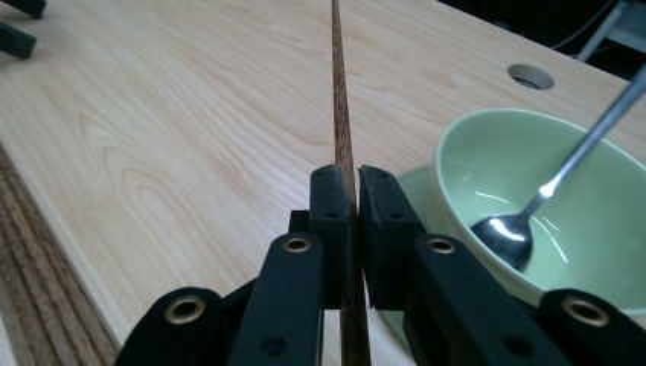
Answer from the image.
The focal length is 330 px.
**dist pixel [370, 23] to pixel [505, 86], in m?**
0.175

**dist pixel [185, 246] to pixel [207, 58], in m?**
0.211

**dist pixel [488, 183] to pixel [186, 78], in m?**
0.272

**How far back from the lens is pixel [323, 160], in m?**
0.255

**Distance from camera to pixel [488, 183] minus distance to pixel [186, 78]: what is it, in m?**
-0.088

